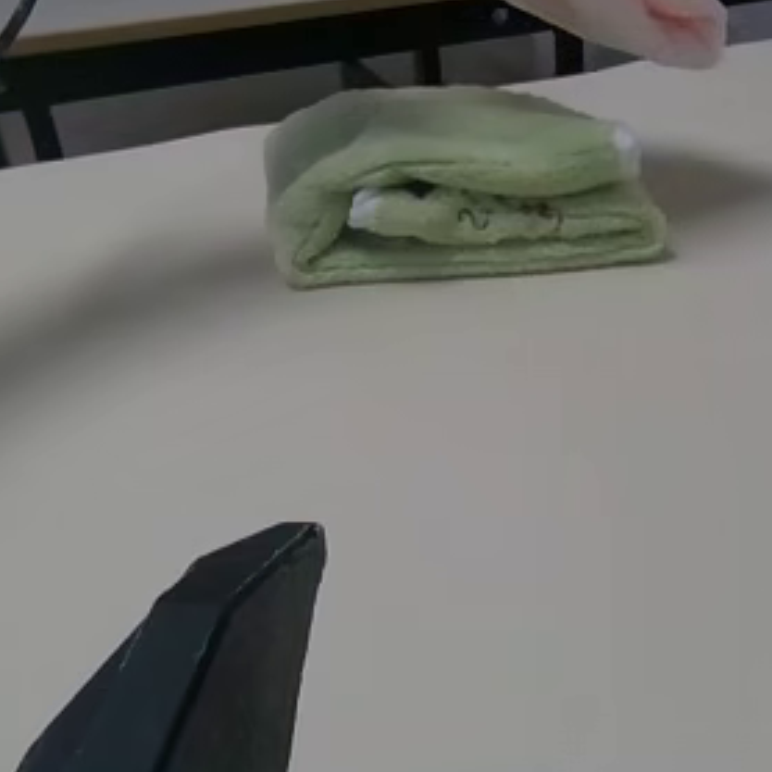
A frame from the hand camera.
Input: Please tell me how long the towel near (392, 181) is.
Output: 15.6 cm
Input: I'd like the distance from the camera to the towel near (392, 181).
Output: 45.7 cm
